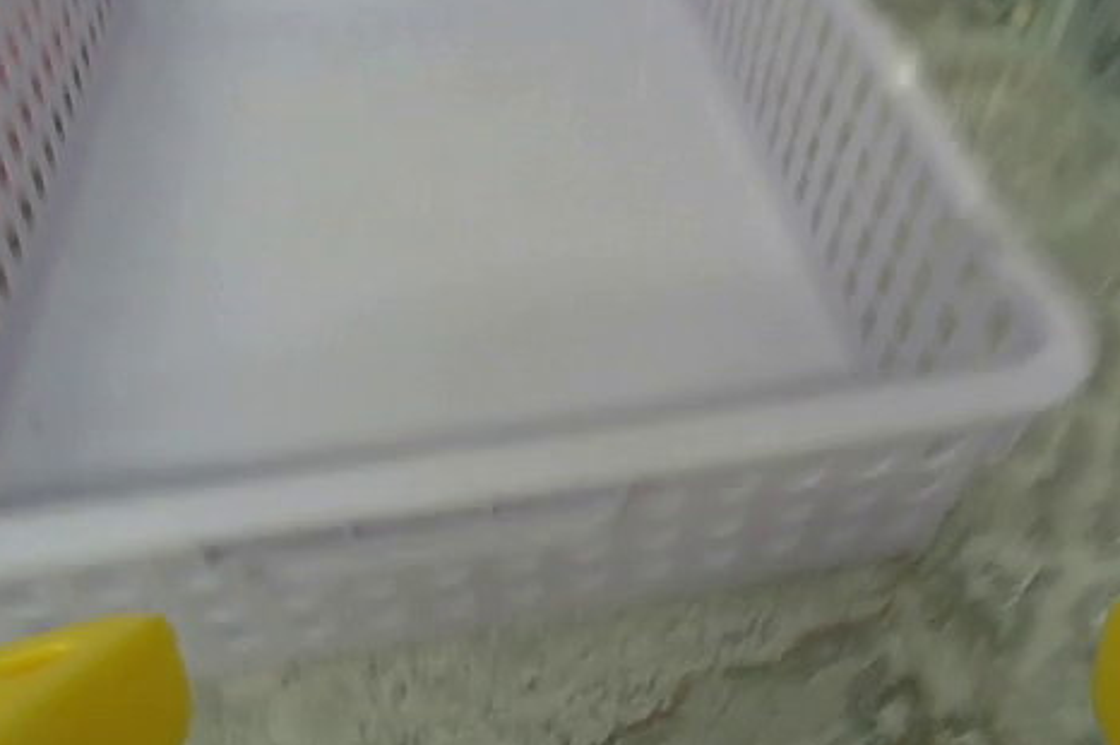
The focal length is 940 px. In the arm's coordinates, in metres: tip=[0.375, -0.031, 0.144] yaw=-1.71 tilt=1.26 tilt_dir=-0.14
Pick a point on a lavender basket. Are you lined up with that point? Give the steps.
Lavender basket: at (460, 465)
Going straight down, the gripper lands: below the picture
Offset right in the picture ≈ -0.028 m
Offset up in the picture ≈ 0.049 m
Picture right, in the arm's axes = (cos(yaw), sin(yaw)) = (cos(-1.71), sin(-1.71)) = (-0.139, -0.990)
Picture up, in the arm's axes = (-sin(yaw), cos(yaw)) = (0.990, -0.139)
Move = offset right × picture right + offset up × picture up = -0.028 × (-0.139, -0.990) + 0.049 × (0.990, -0.139) = (0.052, 0.021) m
New position = tip + move = (0.375, -0.031) + (0.052, 0.021) = (0.427, -0.010) m
Distance to move = √(0.052² + 0.021²) = 0.056 m
Lined up (within 0.02 m)? 0.056 ≥ 0.02, so no
